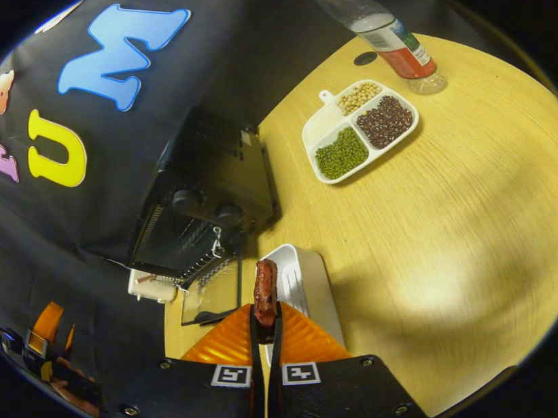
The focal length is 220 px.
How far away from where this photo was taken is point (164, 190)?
0.235 m

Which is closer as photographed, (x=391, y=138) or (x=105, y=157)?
(x=391, y=138)

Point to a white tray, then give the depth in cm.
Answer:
[304, 285], 18.0 cm

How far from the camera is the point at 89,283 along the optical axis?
0.651 m

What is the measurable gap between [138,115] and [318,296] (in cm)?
64.2

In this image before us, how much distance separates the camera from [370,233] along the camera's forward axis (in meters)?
0.200

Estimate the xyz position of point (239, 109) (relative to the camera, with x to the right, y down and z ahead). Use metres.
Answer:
(-0.098, -0.297, 0.519)

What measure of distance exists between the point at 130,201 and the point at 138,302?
568 millimetres

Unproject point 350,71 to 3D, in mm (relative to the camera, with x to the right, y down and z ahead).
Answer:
(142, -297, 327)

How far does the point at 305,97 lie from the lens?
0.421 metres

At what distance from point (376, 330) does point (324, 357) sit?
109 millimetres

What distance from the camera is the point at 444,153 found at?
15.8 centimetres

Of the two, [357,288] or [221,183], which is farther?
[221,183]

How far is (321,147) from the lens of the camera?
288mm

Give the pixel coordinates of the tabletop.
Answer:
(471, 224)

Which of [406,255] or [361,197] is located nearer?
[406,255]

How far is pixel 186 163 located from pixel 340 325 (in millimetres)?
260

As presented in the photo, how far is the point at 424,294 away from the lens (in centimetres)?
13.2

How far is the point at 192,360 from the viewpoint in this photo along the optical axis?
6.5cm
